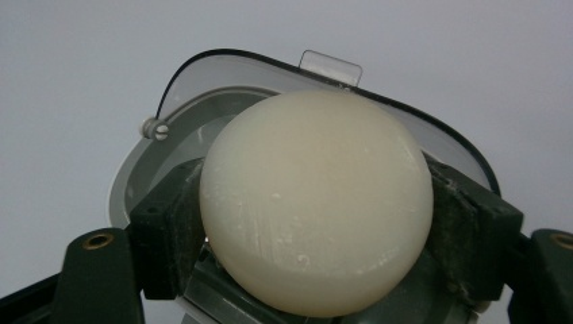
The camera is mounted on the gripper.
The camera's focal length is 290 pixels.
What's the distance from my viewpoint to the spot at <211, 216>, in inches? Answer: 2.6 in
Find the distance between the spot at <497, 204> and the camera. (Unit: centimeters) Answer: 6.7 cm
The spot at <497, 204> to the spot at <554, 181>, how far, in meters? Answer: 0.098 m
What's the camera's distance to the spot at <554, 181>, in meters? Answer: 0.132 m
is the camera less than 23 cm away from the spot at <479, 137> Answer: yes
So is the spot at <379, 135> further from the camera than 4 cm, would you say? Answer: yes
